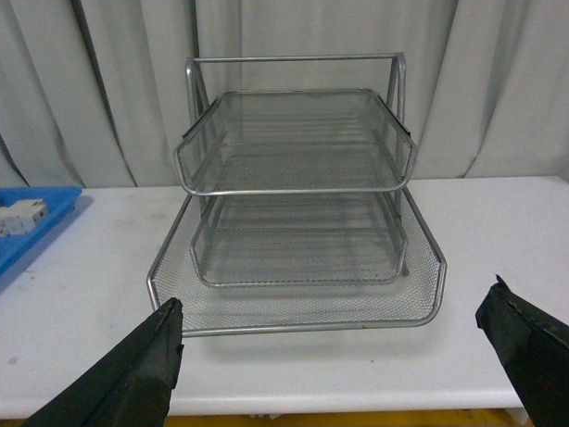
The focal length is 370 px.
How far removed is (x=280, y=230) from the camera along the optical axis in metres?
0.601

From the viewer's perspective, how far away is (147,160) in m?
0.711

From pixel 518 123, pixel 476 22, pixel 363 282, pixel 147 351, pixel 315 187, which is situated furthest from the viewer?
pixel 518 123

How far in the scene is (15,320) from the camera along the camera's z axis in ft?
1.500

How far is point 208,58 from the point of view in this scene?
0.568 metres

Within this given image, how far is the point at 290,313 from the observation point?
0.340 m

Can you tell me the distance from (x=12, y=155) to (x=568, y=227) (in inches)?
39.25

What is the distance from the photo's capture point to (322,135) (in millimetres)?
684

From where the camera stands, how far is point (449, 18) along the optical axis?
56.7cm

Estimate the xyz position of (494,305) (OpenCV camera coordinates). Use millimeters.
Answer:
(55, 24, 96)

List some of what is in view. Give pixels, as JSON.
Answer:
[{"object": "rack", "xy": [297, 188]}]

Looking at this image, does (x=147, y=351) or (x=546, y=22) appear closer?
(x=147, y=351)

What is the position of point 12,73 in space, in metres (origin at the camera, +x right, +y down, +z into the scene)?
(-0.455, -0.235, 0.619)

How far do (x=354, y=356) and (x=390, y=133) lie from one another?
286mm

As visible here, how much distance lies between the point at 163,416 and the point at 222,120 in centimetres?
58.8

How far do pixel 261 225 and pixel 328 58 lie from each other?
283mm

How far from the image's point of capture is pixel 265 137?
27.06 inches

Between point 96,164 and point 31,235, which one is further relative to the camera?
point 96,164
